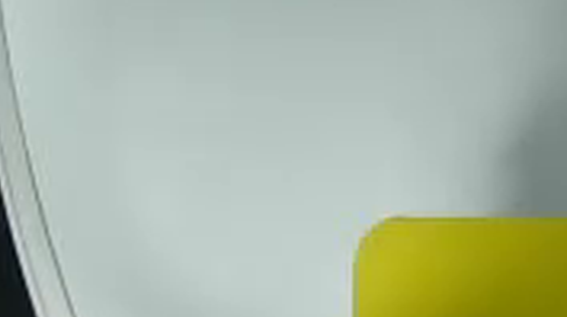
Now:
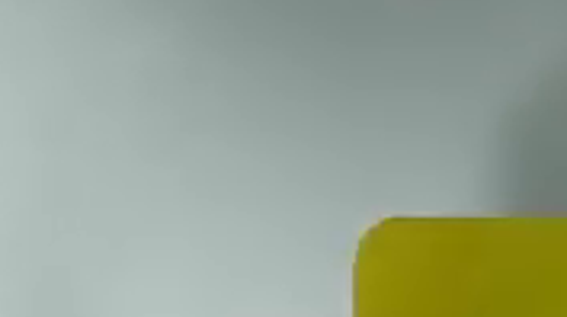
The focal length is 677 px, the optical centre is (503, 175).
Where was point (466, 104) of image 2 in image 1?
out of view
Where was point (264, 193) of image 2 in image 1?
out of view
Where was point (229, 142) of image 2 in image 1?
out of view
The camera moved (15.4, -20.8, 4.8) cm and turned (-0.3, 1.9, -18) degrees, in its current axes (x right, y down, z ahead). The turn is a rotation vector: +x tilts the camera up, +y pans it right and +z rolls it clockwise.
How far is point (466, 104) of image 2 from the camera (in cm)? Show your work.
Same point in image 1: out of view, so can't triangulate
Depth ≈ 19.3 cm
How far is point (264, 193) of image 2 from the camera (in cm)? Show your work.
Same point in image 1: out of view, so can't triangulate
Depth ≈ 18.6 cm
